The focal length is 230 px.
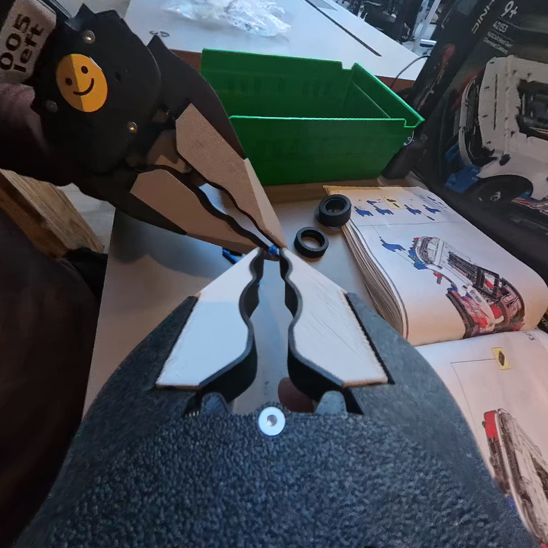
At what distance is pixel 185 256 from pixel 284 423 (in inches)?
9.76

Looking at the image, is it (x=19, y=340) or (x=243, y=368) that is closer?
(x=243, y=368)

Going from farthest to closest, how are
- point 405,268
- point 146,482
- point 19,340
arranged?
1. point 405,268
2. point 19,340
3. point 146,482

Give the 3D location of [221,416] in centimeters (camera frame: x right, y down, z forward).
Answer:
(-1.2, 3.2, 5.2)

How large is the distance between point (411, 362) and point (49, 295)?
0.987 ft

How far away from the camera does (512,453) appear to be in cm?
19.7

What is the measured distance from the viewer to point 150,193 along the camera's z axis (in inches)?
5.58

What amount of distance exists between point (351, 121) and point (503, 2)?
0.24 m

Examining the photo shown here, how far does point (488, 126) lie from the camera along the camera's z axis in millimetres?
321

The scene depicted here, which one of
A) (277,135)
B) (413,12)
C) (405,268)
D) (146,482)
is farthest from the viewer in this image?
(413,12)

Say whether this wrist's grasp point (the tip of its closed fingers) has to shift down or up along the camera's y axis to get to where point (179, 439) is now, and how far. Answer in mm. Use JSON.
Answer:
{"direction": "down", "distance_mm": 49}

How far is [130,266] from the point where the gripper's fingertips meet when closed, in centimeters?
18.5

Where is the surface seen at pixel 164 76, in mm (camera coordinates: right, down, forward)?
(-59, -107, 125)

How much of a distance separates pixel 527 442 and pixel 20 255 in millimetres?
491

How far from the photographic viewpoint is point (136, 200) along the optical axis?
5.62 inches

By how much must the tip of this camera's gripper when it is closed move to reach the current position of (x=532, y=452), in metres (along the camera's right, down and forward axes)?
(0.228, 0.171, 0.050)

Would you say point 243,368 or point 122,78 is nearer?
point 243,368

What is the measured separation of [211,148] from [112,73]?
5.9 centimetres

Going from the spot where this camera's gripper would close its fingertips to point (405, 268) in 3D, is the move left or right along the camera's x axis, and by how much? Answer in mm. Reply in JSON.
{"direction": "right", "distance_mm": 151}

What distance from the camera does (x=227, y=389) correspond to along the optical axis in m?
0.07

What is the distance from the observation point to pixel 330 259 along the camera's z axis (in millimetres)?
298

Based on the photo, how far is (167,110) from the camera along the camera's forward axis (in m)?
0.13

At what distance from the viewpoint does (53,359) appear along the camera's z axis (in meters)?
0.21

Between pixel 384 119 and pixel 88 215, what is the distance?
52.39 inches

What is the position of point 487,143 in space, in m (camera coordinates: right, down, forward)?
(0.302, -0.184, 0.324)

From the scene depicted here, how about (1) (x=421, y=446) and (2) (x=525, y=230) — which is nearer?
(1) (x=421, y=446)

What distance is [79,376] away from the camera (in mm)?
227
